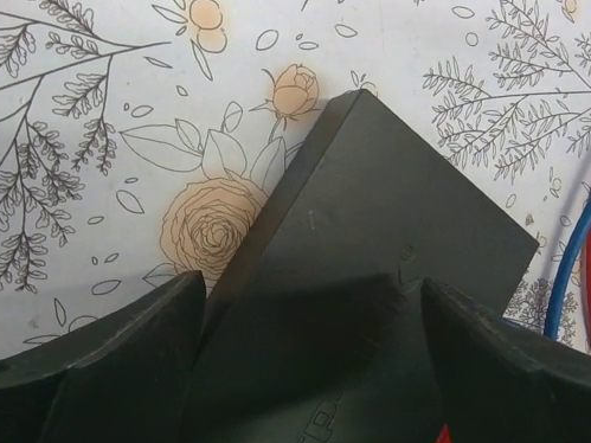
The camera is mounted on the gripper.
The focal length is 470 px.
Of the spot at (272, 355) and the spot at (469, 49), which has the smaller depth?
The spot at (272, 355)

Straight-line distance, the spot at (263, 154) to the spot at (272, 355) (cm)?
6.8 centimeters

What is the depth value of the spot at (43, 265) (cm)?
14.2 centimeters

From the spot at (43, 265), how far is the spot at (55, 139) (cm)?
3.8 centimeters

I need to know which is nearer the camera, the spot at (263, 154) or the spot at (531, 121).
The spot at (263, 154)

